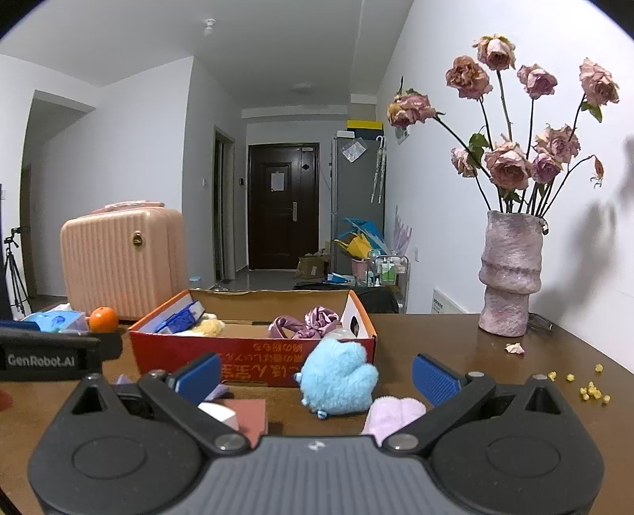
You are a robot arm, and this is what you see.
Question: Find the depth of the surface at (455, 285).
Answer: 1259 millimeters.

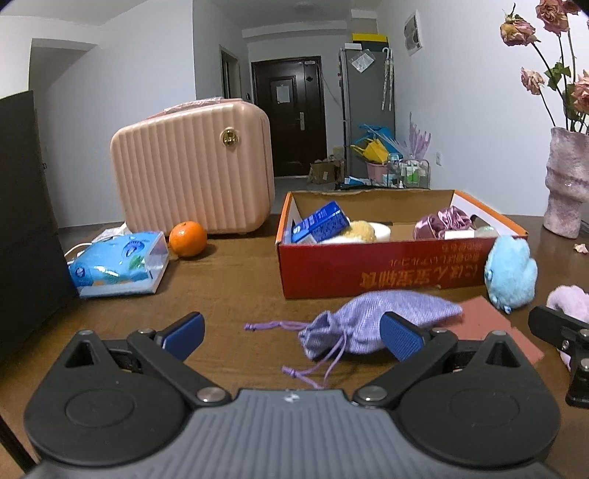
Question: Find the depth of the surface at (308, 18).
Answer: 3172 millimeters.

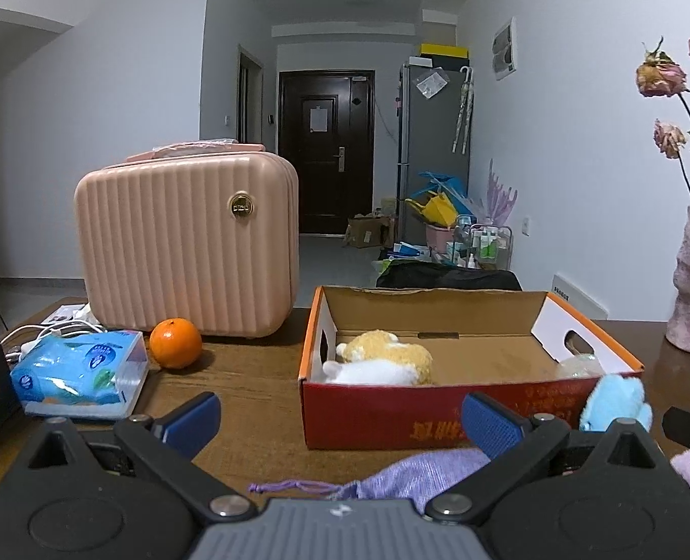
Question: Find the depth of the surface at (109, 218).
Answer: 421 millimeters.

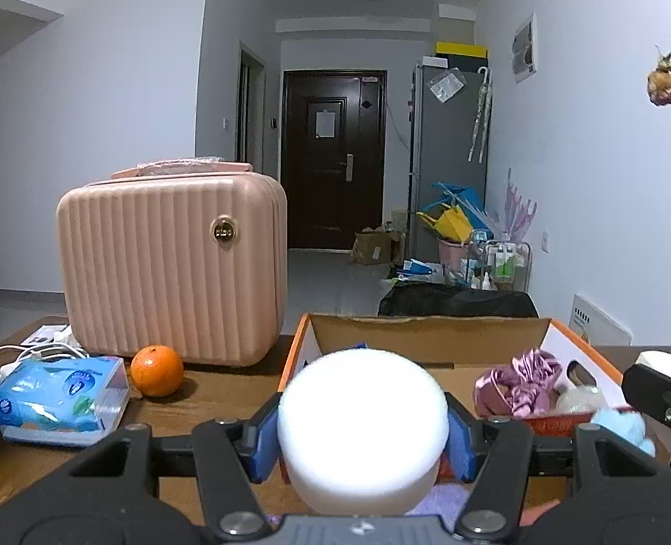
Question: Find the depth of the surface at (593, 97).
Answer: 1230 millimeters.

